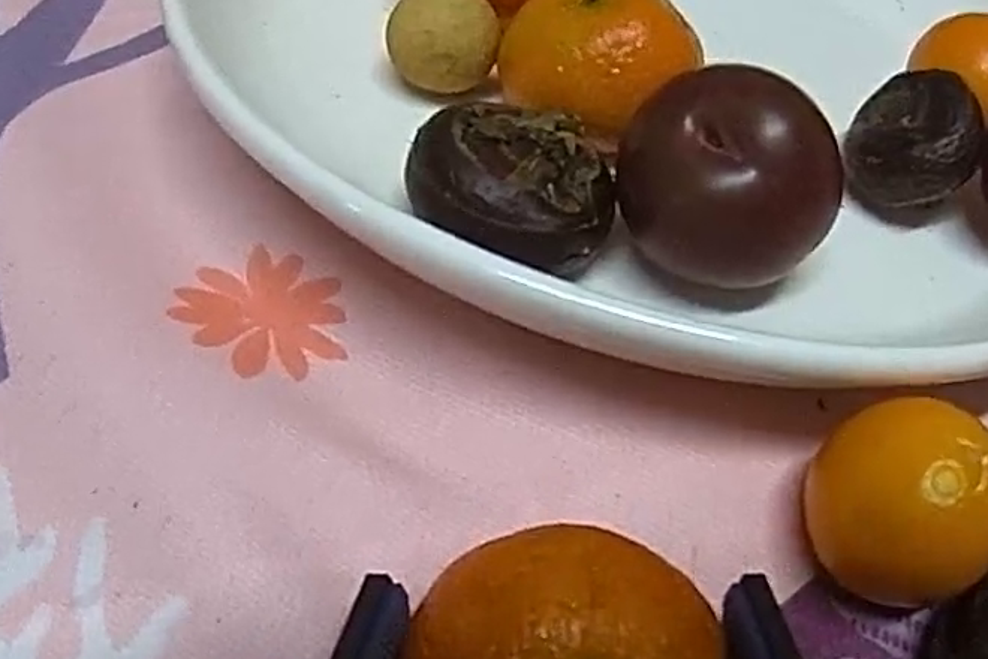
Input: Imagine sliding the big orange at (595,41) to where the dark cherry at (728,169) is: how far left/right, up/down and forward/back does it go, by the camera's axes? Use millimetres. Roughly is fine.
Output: Right by 21 millimeters / down by 32 millimeters / back by 25 millimeters
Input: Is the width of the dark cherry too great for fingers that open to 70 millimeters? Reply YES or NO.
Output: NO
